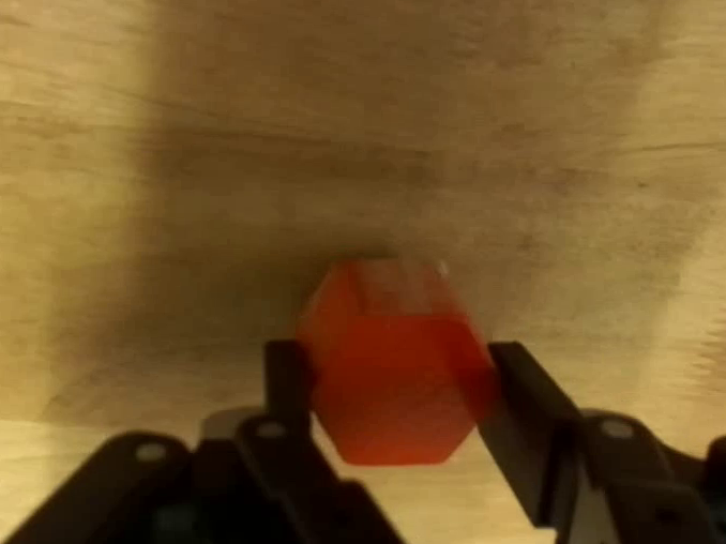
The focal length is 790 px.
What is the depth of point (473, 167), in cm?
16.8
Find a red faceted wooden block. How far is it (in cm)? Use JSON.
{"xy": [406, 384], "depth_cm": 14.8}
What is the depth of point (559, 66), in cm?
15.9
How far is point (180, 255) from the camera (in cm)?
17.3
